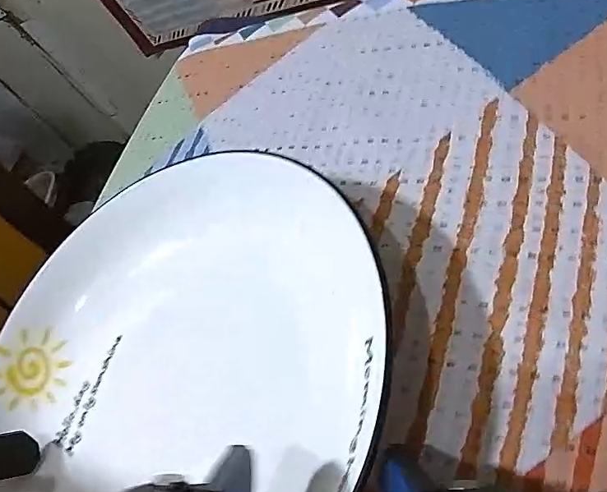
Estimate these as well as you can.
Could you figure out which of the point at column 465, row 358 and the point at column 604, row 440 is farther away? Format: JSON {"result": "point at column 465, row 358"}
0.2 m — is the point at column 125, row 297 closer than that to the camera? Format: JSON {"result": false}
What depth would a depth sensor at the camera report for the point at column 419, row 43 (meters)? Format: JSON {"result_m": 0.281}
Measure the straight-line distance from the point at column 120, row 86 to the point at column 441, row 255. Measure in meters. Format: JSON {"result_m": 1.664}
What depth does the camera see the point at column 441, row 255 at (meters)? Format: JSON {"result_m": 0.210}
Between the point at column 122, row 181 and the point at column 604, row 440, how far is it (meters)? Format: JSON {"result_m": 0.292}
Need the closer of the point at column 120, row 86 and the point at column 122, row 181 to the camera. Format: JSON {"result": "point at column 122, row 181"}
